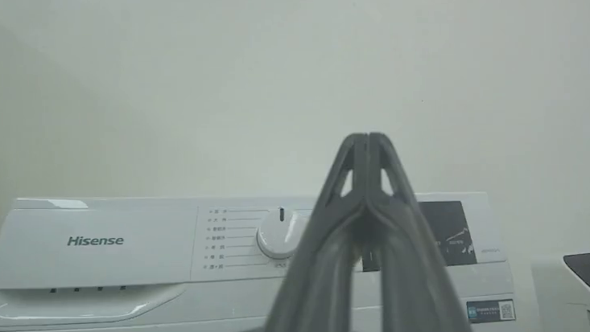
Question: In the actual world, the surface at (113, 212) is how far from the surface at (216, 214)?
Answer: 4.7 inches

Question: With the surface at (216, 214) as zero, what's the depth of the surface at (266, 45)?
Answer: 14.9 inches

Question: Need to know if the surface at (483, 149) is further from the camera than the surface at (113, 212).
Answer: Yes

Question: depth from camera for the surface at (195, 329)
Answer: 18.7 inches

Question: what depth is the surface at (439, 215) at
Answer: 20.7 inches

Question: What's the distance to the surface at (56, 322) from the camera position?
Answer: 18.7 inches

